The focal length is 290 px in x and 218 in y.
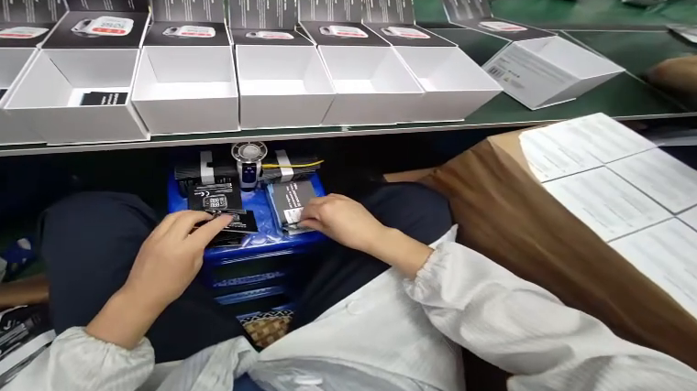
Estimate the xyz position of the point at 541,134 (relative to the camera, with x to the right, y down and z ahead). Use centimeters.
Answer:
(26.0, -12.1, 47.3)

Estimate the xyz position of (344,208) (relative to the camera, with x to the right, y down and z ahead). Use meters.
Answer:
(-0.009, 0.022, 0.427)

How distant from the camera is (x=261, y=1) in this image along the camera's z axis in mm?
368

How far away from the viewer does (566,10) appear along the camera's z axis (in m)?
0.98

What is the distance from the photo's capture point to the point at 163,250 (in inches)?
11.46

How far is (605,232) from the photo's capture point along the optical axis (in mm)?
408

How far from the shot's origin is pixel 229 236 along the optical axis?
464mm

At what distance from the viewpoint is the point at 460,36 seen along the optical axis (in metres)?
1.25

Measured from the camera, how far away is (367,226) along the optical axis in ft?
1.37

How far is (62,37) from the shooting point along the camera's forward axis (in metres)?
0.22

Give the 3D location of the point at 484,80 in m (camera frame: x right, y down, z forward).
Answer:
(0.186, -0.214, 0.427)

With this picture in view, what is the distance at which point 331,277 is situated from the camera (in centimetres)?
50.6
